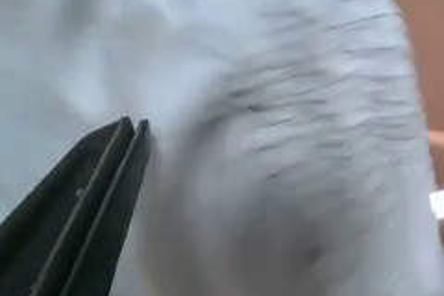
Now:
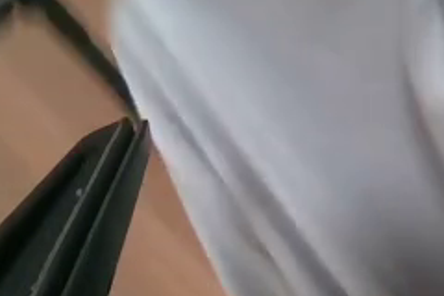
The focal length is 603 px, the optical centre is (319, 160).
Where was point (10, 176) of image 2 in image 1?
out of view
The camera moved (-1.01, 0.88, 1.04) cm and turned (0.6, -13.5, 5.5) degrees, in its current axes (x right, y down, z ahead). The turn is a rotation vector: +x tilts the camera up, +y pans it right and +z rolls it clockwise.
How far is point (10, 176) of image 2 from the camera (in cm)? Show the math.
Same point in image 1: out of view, so can't triangulate
Depth by eye ~ 77.2 cm
